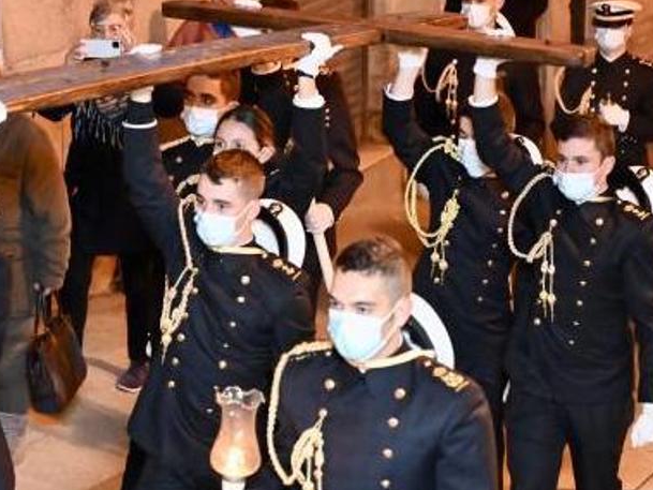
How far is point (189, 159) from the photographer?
1144cm

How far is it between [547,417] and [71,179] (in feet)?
11.4

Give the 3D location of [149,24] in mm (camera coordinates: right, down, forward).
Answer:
(-952, -1189, 15346)

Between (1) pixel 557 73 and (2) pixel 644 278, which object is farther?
(1) pixel 557 73

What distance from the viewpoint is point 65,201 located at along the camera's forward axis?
11.6 meters

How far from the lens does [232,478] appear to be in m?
7.69

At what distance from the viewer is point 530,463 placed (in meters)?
10.3

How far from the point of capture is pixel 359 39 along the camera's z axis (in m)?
10.3

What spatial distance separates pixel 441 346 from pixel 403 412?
56 centimetres

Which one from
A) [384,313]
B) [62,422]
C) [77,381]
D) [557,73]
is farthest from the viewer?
[557,73]

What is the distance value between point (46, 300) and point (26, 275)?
0.73 feet

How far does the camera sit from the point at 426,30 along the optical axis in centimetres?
1022

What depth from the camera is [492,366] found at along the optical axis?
10974 millimetres

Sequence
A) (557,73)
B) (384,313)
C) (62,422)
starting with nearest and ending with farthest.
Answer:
(384,313)
(62,422)
(557,73)

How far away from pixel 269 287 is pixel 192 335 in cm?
31

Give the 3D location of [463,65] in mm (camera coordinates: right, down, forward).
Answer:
(669, -872, 13906)

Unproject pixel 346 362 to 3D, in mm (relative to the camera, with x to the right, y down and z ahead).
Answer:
(57, 332, 8024)

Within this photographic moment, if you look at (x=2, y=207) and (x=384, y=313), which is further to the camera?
(x=2, y=207)

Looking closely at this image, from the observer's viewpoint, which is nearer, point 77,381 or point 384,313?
point 384,313

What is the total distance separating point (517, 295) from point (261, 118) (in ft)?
3.94

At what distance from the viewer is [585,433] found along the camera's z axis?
406 inches

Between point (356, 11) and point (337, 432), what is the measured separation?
404 inches

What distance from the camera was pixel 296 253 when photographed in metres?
9.96
